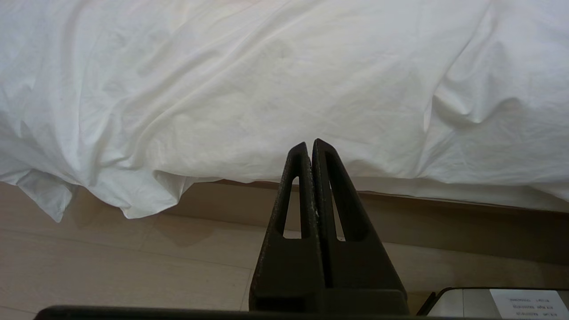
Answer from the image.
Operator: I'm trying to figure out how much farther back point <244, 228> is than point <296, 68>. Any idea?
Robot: approx. 53.5 centimetres
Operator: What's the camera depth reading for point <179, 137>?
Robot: approx. 39.1 centimetres
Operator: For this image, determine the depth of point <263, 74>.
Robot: approx. 35.7 centimetres
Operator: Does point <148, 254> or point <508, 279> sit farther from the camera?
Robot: point <148, 254>
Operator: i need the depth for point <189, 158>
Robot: approx. 39.6 centimetres
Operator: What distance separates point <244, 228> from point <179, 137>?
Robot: approx. 54.5 centimetres
